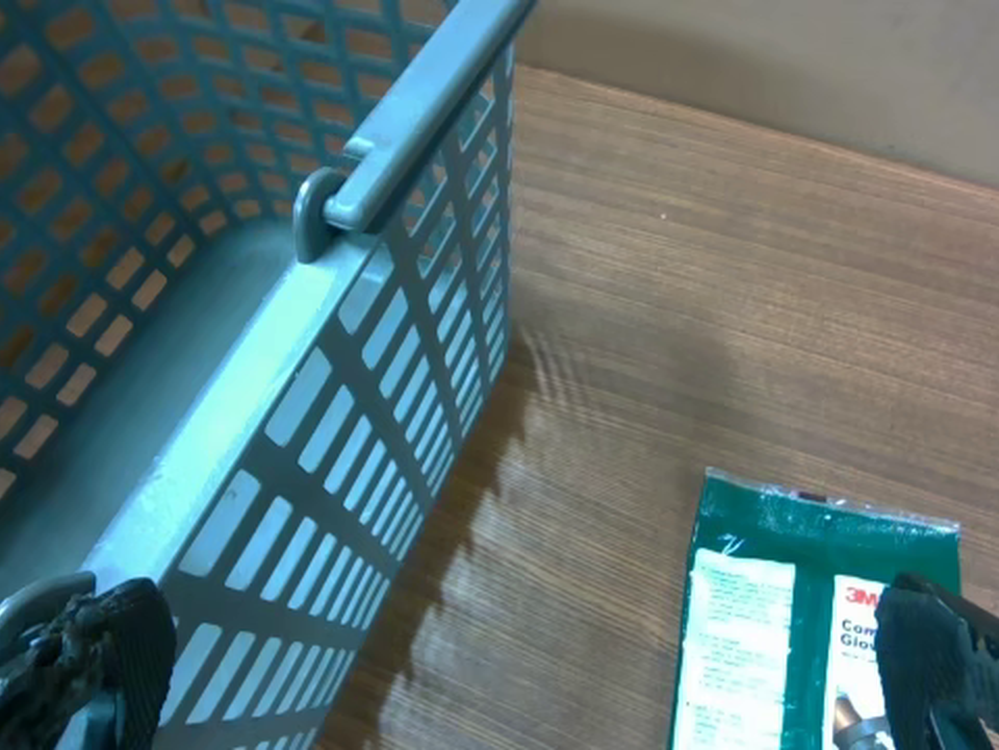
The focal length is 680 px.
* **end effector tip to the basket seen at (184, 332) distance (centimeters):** 42.3
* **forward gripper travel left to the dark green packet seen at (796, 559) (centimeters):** 21.4
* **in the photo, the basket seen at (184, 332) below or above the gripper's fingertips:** above
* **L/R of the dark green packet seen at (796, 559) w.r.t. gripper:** right
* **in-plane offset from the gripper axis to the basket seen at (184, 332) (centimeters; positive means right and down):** -22.8, 9.8
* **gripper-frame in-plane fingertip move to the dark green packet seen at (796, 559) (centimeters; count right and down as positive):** 14.6, 17.7
